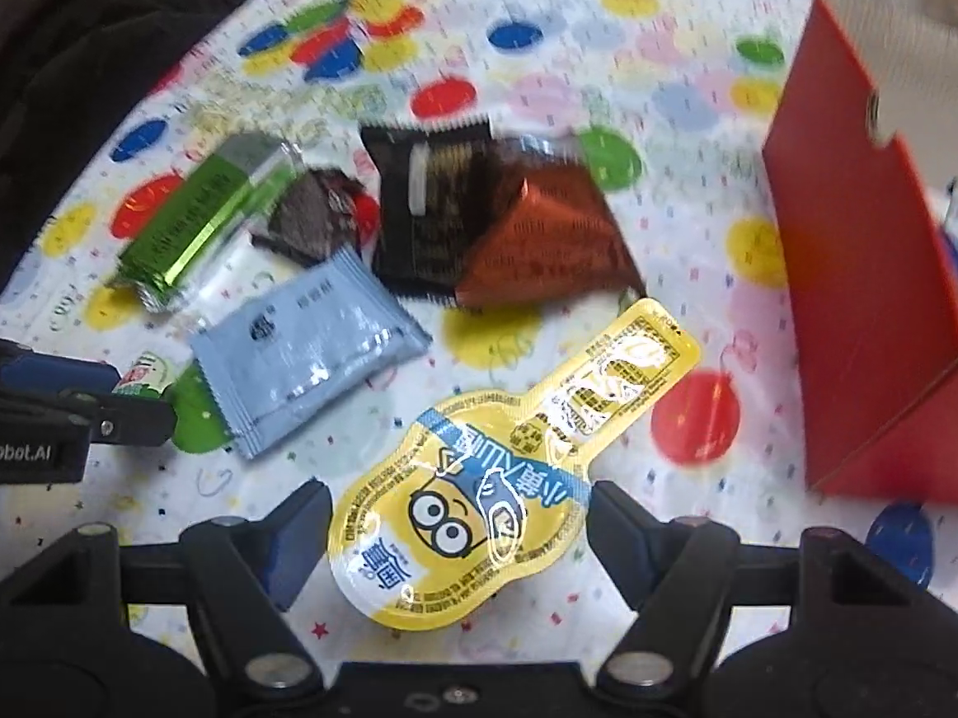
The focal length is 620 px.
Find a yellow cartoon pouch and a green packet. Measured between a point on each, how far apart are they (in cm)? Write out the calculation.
Yellow cartoon pouch: at (481, 497), depth ≈ 13.4 cm
Green packet: at (238, 185), depth ≈ 28.2 cm
Gap in the image plane ≈ 16.3 cm
Depth gap = 28.2 - 13.4 = 14.8 cm
Total distance = √(gap in the image plane² + depth gap²) = √(16.3² + 14.8²) = 22.0 cm
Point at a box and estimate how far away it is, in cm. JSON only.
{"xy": [894, 106], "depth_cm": 24.9}
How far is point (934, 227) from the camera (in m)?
0.137
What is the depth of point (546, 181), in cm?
22.6
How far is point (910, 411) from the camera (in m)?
0.140
